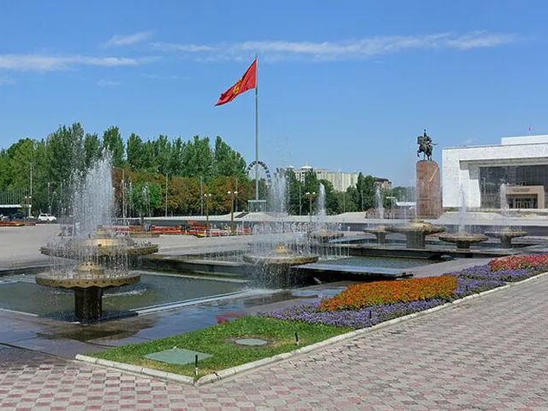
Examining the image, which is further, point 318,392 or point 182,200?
point 182,200

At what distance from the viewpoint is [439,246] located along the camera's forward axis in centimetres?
2347

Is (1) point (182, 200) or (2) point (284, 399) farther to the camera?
(1) point (182, 200)

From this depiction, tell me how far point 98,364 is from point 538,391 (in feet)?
11.5

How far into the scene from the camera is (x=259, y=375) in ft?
17.7

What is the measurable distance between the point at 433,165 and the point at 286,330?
39357mm

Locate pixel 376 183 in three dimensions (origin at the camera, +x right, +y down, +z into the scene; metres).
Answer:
(12.17, -2.62, 81.04)

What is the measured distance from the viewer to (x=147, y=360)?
5584 mm

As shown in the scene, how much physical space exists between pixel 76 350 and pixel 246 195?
59.4 meters

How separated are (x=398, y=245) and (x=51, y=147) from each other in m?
38.3

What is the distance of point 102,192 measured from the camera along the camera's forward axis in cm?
2024

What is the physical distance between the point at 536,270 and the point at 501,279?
1.87m

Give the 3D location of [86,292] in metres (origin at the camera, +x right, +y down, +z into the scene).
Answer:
(-2.35, 1.09, 7.95)

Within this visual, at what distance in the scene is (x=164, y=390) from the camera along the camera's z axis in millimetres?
4863

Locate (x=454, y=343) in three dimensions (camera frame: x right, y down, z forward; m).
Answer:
(1.76, 1.37, 6.74)

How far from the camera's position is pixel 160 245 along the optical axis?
21.8 meters

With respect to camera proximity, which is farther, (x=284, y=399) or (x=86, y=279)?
(x=86, y=279)

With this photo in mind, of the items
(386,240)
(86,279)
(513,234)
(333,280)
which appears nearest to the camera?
(86,279)

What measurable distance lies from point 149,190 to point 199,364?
5253cm

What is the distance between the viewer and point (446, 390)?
16.8 feet

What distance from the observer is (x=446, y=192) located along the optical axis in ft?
239

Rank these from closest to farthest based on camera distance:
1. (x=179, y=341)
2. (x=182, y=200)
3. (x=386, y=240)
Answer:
(x=179, y=341) < (x=386, y=240) < (x=182, y=200)

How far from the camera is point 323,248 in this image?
21388 millimetres
